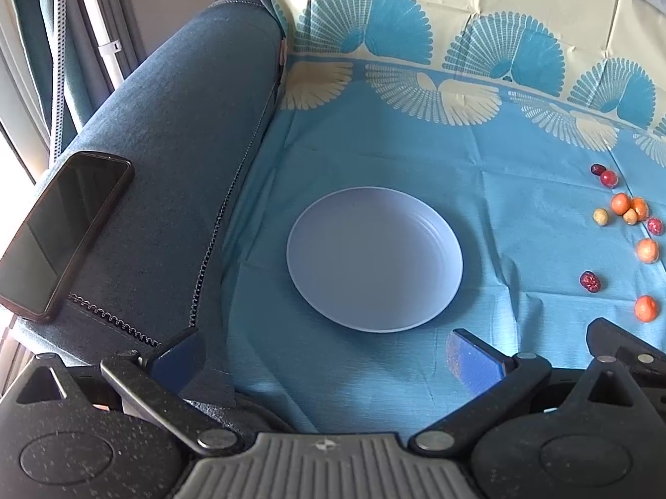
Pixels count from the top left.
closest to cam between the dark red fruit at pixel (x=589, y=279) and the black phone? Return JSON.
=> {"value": "black phone"}
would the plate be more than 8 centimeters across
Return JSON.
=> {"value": true}
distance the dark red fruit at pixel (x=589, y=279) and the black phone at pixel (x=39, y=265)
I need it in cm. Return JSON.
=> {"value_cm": 57.7}
